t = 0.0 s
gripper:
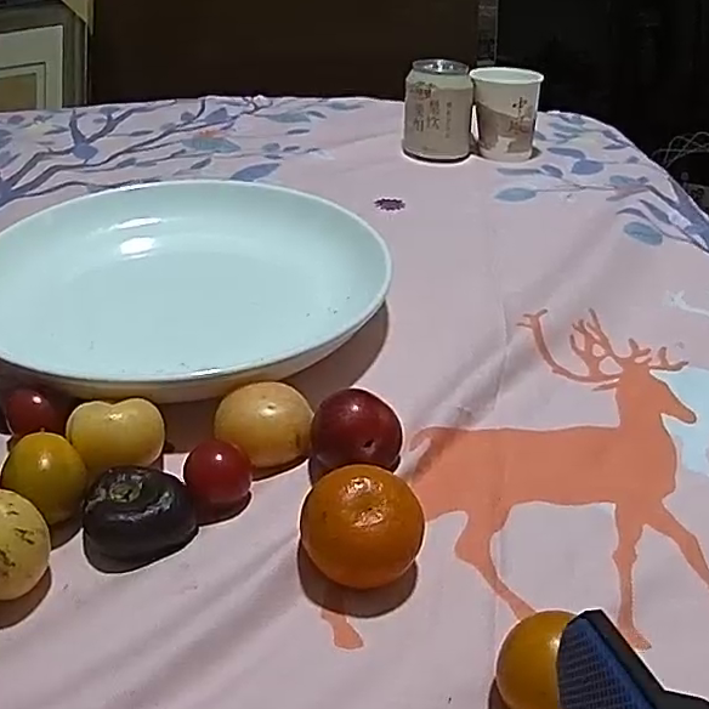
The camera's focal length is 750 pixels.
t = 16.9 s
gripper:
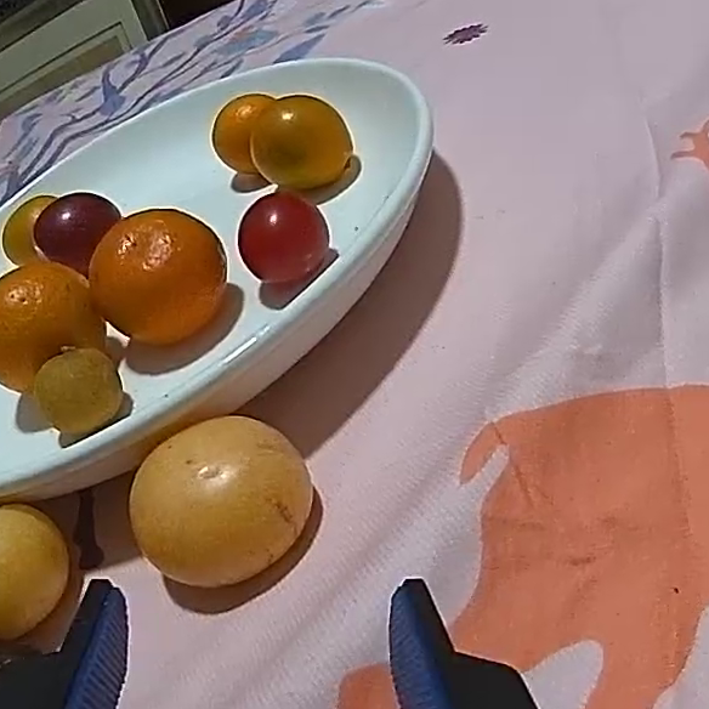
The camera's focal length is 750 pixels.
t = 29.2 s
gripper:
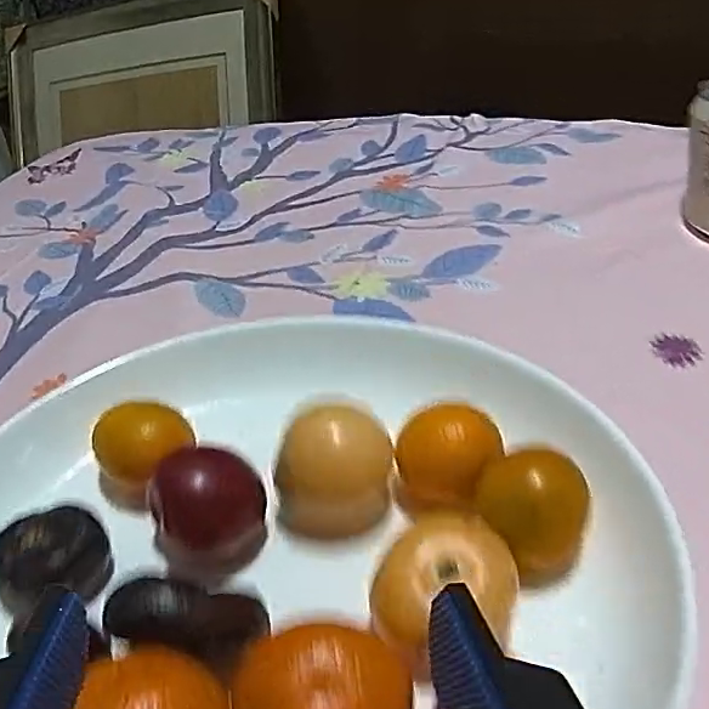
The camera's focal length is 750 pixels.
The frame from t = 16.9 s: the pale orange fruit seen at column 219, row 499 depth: 16.4 cm
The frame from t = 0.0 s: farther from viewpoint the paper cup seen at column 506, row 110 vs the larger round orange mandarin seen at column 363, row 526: The paper cup
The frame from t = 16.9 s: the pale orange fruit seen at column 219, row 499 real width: 4.3 cm
